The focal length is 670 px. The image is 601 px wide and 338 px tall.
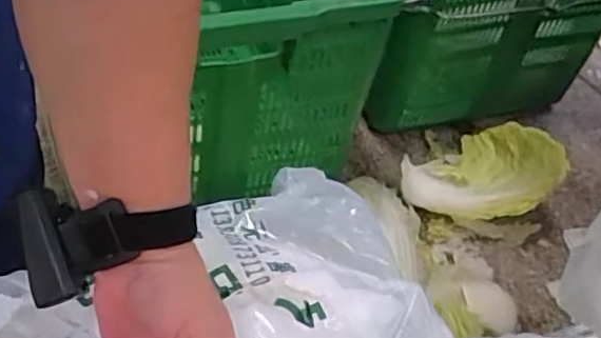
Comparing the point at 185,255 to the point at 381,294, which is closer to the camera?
the point at 185,255

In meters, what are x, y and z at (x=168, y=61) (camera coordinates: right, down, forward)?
(-0.068, -0.055, 0.339)

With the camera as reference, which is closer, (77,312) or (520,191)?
(77,312)

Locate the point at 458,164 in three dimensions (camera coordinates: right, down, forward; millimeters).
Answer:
(249, -5, 1119)

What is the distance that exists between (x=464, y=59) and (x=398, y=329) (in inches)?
30.52

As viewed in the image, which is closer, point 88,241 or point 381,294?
point 88,241

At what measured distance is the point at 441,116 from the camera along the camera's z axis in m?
1.156

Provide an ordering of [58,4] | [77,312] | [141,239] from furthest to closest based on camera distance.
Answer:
[77,312], [141,239], [58,4]

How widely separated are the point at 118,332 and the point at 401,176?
0.796 meters

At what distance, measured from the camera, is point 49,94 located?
337mm

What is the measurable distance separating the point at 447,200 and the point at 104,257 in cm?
81.2

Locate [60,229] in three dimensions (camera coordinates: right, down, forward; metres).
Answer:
(-0.140, 0.035, 0.375)

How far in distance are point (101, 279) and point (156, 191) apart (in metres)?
0.066

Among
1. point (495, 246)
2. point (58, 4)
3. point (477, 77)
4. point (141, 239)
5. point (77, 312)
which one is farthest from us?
point (477, 77)

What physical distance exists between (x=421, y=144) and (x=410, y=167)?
0.046 metres

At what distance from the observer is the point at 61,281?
1.223 feet

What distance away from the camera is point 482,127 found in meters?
1.119

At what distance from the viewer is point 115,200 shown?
13.73 inches

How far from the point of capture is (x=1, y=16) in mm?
485

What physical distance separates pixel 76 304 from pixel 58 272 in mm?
74

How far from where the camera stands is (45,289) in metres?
0.376

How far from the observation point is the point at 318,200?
1.791 feet

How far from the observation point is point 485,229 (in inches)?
41.02
